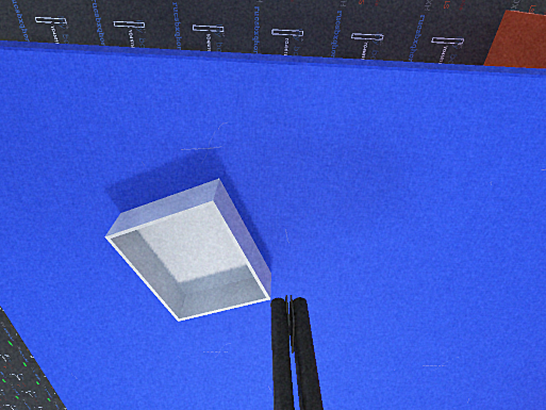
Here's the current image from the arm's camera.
estimated depth of the tray at pixel (193, 251):
38.2 cm
depth offset the surface at (30, 361) relative to the surface at (36, 186):
153.2 cm
the surface at (69, 109) depth value:
29.1 cm
distance camera to the surface at (367, 20):
89.5 cm
